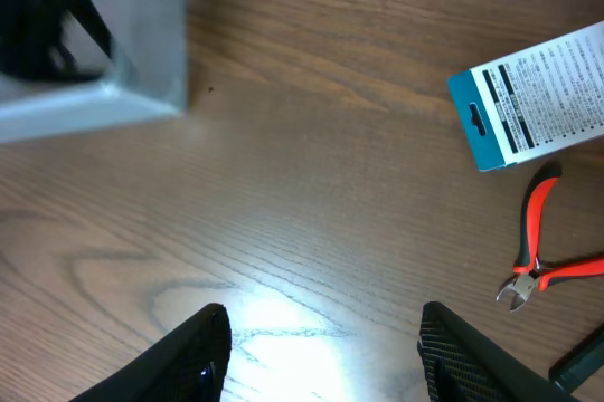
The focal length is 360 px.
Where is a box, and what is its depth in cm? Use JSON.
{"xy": [588, 84], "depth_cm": 24.5}
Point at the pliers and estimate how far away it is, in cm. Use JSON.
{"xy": [537, 275], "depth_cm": 26.5}
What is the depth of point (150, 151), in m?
0.34
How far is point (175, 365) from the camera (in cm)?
6.6
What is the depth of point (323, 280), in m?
0.30
